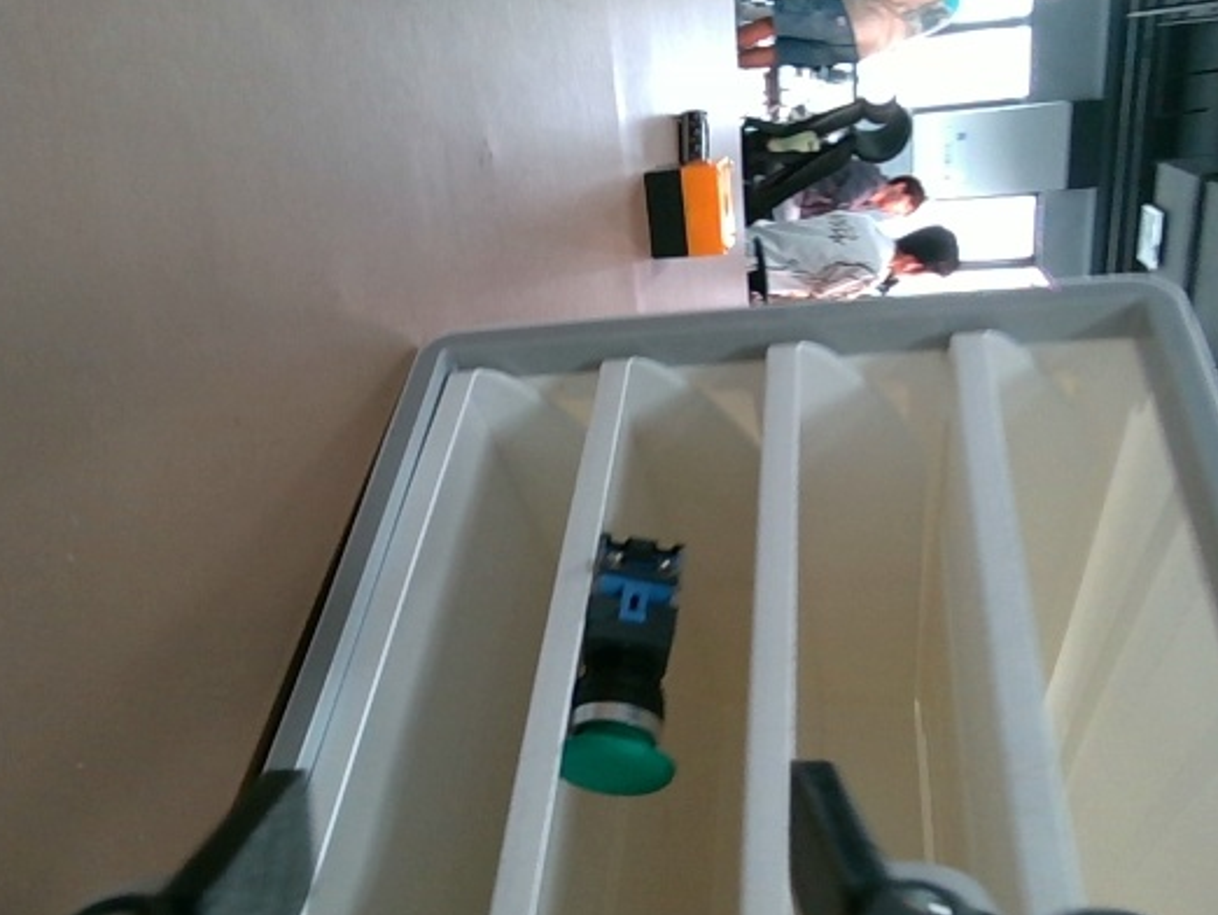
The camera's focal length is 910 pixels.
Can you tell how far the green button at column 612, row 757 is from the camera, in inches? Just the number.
10.4

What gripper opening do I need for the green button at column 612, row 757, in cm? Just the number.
3.2

